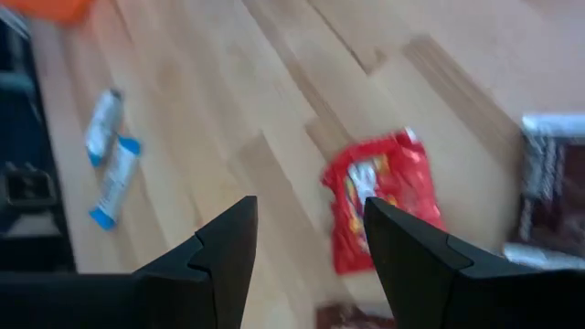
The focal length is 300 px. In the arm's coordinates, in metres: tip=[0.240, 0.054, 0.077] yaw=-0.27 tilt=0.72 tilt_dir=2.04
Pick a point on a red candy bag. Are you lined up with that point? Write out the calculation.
Red candy bag: at (380, 169)
Going straight down, the gripper lands at: (380, 211)
Error right in the picture ≈ 0.004 m
Error up in the picture ≈ 0.025 m
Picture right, in the arm's axes = (cos(yaw), sin(yaw)) = (cos(-0.27), sin(-0.27)) = (0.964, -0.267)
Picture up, in the arm's axes = (-sin(yaw), cos(yaw)) = (0.267, 0.964)
Move = error right * picture right + error up * picture up = 0.004 * (0.964, -0.267) + 0.025 * (0.267, 0.964) = (0.011, 0.023) m
Goal = tip + move = (0.240, 0.054) + (0.011, 0.023) = (0.251, 0.077) m
Length of the move = sqrt(0.011^2 + 0.023^2) = 0.025 m
Lined up (within 0.02 m)? 0.025 >= 0.02, so no
